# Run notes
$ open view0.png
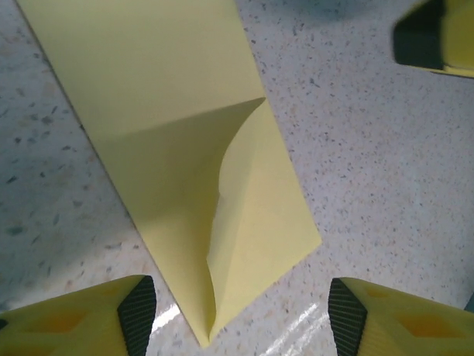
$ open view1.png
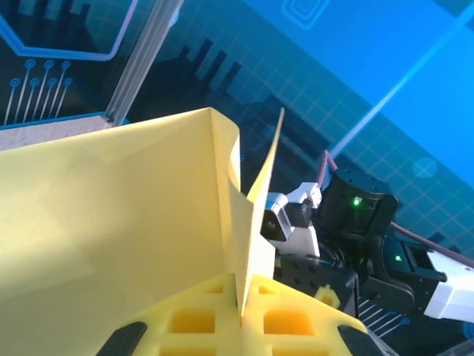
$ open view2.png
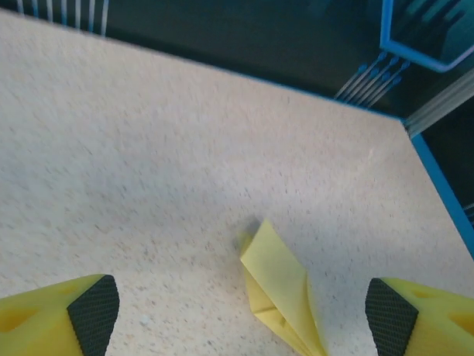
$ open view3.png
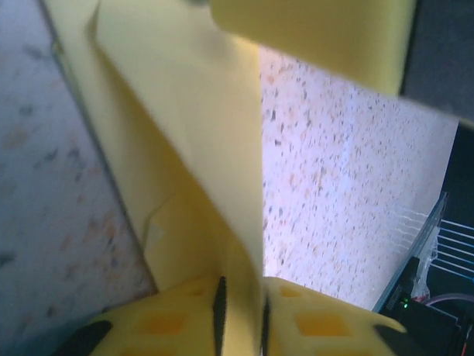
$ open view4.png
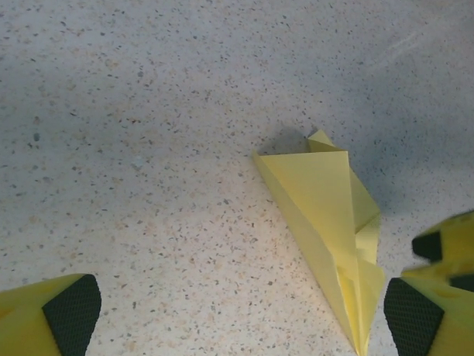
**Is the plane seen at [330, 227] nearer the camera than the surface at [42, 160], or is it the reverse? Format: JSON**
{"value": "surface at [42, 160]"}

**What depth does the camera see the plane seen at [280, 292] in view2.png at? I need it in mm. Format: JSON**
{"value_mm": 381}

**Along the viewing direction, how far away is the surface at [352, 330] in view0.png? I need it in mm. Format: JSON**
{"value_mm": 74}

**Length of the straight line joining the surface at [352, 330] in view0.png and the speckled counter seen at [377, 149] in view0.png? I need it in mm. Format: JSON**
{"value_mm": 190}

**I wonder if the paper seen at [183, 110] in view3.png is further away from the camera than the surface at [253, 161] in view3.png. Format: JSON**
{"value": false}

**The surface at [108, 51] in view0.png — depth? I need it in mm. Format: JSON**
{"value_mm": 123}

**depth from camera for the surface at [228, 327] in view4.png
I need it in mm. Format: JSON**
{"value_mm": 219}

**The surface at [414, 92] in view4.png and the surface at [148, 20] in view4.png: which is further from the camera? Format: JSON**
{"value": "surface at [414, 92] in view4.png"}

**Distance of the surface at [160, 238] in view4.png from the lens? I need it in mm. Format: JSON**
{"value_mm": 212}

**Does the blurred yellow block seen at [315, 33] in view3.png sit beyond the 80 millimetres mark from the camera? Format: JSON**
{"value": false}

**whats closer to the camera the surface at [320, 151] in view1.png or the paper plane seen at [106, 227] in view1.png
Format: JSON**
{"value": "paper plane seen at [106, 227] in view1.png"}

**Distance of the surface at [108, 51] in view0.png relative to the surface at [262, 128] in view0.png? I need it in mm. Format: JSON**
{"value_mm": 85}

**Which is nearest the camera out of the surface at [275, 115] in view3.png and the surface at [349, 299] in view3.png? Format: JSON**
{"value": "surface at [275, 115] in view3.png"}

